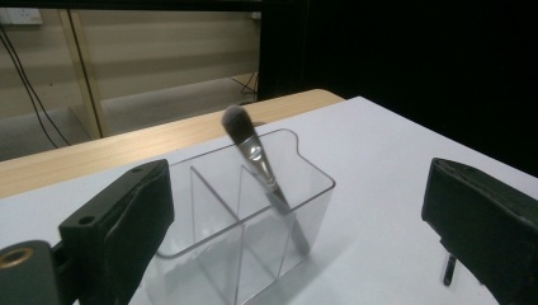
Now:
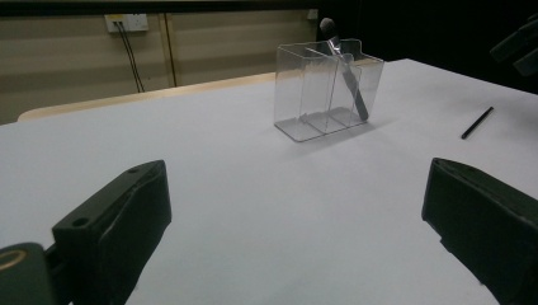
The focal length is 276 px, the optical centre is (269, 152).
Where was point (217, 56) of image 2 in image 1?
[144, 58]
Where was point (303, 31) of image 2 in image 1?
[248, 31]
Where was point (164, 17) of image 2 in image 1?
[66, 9]
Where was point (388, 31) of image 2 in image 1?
[337, 44]
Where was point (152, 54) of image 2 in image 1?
[53, 54]
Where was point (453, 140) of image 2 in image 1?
[433, 290]
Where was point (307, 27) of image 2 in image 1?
[252, 27]
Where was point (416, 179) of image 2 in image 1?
out of view
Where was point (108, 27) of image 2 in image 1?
out of view
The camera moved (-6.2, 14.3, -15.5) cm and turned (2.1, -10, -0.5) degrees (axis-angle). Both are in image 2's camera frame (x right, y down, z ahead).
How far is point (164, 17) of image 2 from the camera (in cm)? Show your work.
Same point in image 1: (66, 9)
Lens distortion: small
Corrected for the turn = (66, 9) rotated by (-2.1, 10, 0.5) degrees = (136, 34)
Parallax in x = 136 - 164 = -28 px
Pixels from centre = 136 - 269 = -133 px
Depth = (focal length * move right - pixels from centre * move ahead) / parallax = (276 * (-6.2) - (-133) * (-15.5)) / (-28) = (-1711.2 - 2061.5) / (-28) = -3772.7 / (-28) = 134.7 cm
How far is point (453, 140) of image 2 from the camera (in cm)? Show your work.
Same point in image 1: (433, 290)
Lens distortion: small
Corrected for the turn = (433, 290) rotated by (-2.1, 10, 0.5) degrees = (510, 325)
Parallax in y = 325 - 140 = 185 px
Pixels from centre = 325 - 152 = 173 px
Depth = (focal length * move down - pixels from centre * move ahead) / parallax = (276 * 14.3 - 173 * (-15.5)) / 185 = (3946.8 - (-2681.5)) / 185 = 6628.3 / 185 = 35.8 cm
